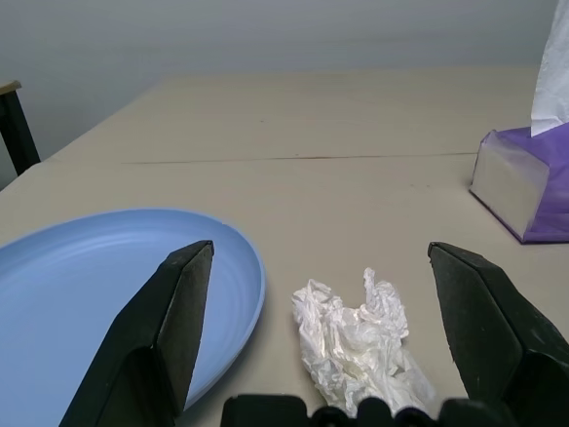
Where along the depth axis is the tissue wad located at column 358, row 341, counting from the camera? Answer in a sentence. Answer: The tissue wad located at column 358, row 341 appears at a camera distance of 162 millimeters.
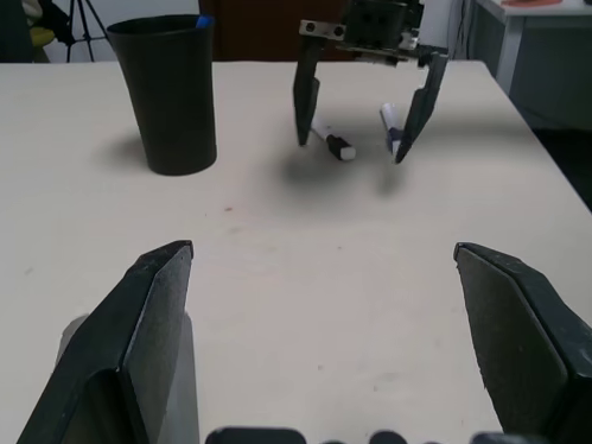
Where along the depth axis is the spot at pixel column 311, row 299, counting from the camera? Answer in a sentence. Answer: The spot at pixel column 311, row 299 appears at a camera distance of 253 millimeters.
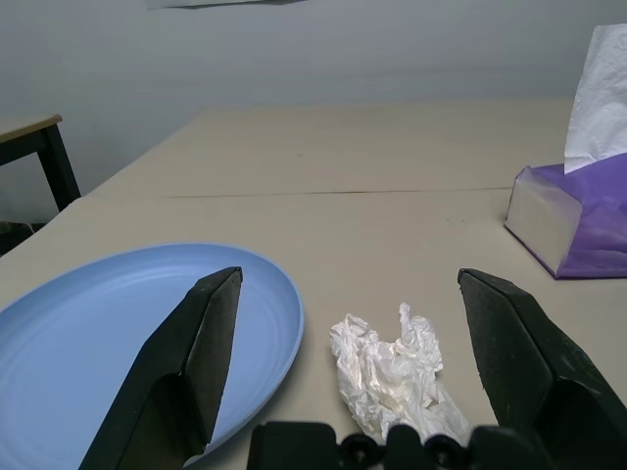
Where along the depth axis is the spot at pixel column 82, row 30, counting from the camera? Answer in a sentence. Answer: The spot at pixel column 82, row 30 appears at a camera distance of 1239 millimeters.
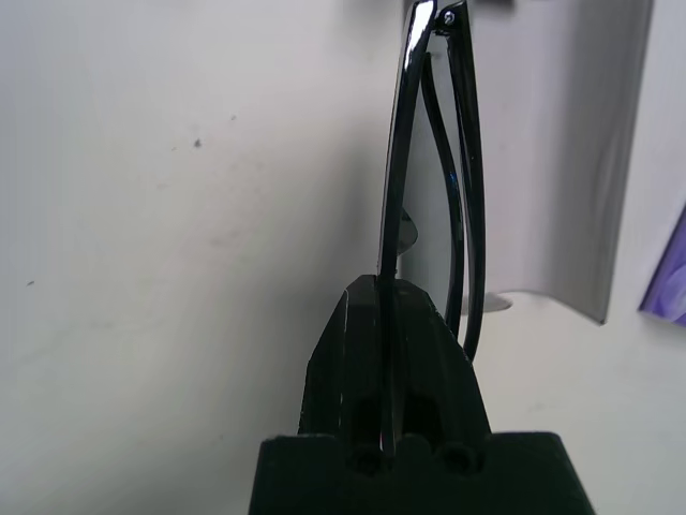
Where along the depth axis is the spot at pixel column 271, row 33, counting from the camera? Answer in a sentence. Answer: The spot at pixel column 271, row 33 appears at a camera distance of 172 millimeters.
